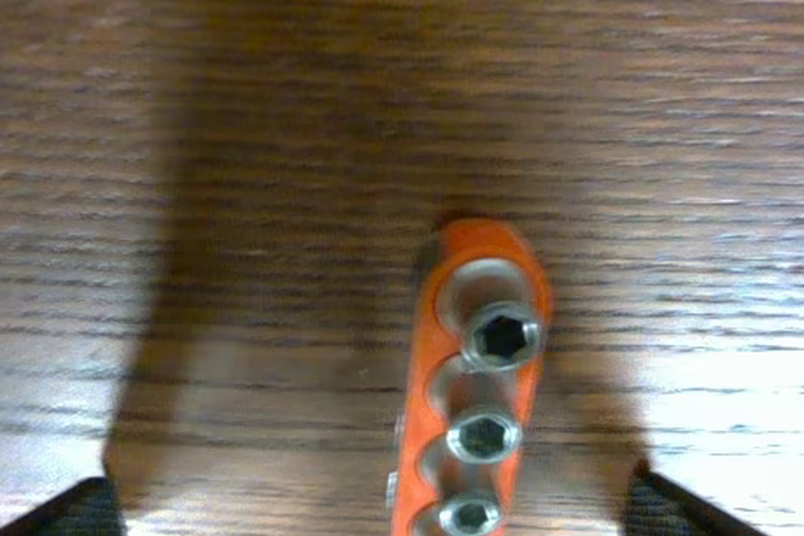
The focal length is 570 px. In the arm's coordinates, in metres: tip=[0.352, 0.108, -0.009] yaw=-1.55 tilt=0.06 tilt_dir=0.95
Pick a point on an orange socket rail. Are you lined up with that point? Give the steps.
Orange socket rail: pixel (477, 239)
Where the gripper would land: (371, 497)
Offset right in the image ~ 0.013 m
Offset up in the image ~ 0.049 m
Image right, in the arm's axes = (cos(yaw), sin(yaw)) = (cos(-1.55), sin(-1.55)) = (0.021, -1.000)
Image up, in the arm's axes = (-sin(yaw), cos(yaw)) = (1.000, 0.021)
Move = offset right * image right + offset up * image up = 0.013 * (0.021, -1.000) + 0.049 * (1.000, 0.021) = (0.049, -0.012) m
Goal = tip + move = (0.352, 0.108) + (0.049, -0.012) = (0.401, 0.096) m
Length of the move = sqrt(0.049**2 + (-0.012)**2) = 0.050 m
Lined up (within 0.02 m)? 0.050 >= 0.02, so no
